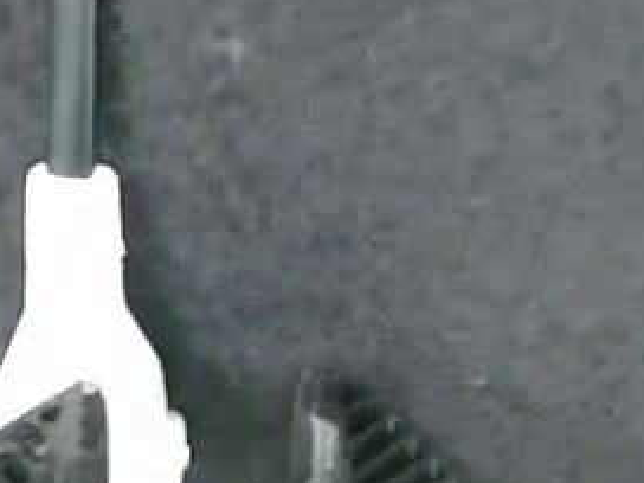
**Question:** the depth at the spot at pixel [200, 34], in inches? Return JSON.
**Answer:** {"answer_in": 4.1}

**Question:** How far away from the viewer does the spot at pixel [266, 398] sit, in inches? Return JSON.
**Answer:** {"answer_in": 4.9}

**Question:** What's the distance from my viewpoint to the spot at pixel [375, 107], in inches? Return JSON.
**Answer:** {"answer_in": 4.2}

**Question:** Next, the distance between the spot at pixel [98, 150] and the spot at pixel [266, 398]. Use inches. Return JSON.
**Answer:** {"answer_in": 1.4}

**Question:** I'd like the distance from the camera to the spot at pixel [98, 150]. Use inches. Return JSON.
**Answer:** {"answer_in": 4.3}

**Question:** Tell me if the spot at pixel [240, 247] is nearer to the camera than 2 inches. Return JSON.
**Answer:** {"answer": false}

